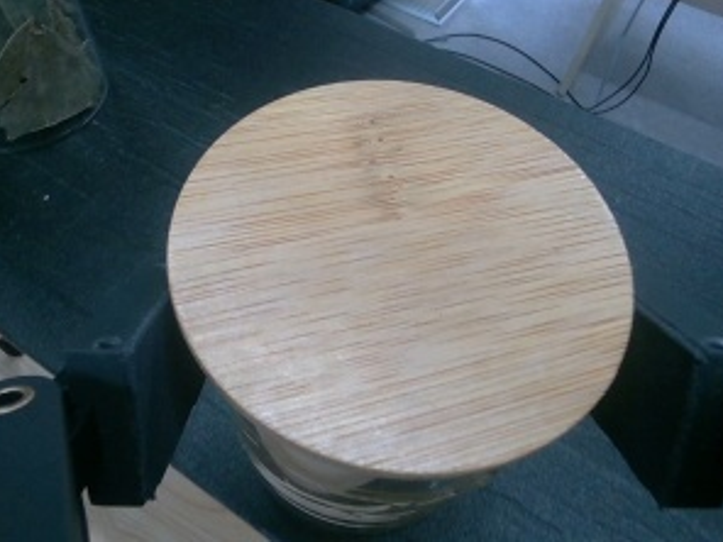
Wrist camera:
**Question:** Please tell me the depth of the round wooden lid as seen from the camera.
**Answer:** 7.5 cm.

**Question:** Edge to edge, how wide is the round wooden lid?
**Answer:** 6.5 cm.

